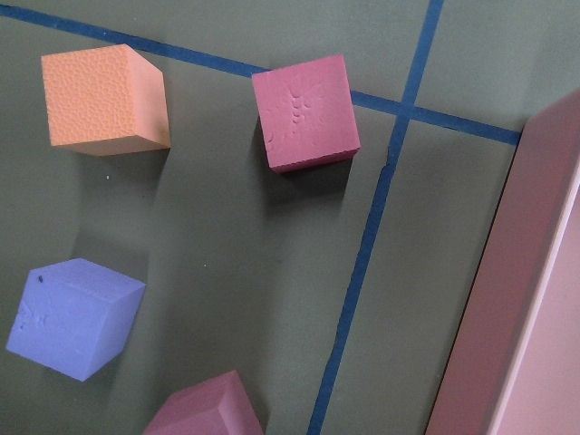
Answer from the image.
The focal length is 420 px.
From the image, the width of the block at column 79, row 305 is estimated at 8.2 centimetres.
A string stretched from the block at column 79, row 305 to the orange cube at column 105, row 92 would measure 14.4 centimetres.
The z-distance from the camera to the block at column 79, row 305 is 28.3 centimetres.
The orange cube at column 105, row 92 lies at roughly 27.5 centimetres from the camera.
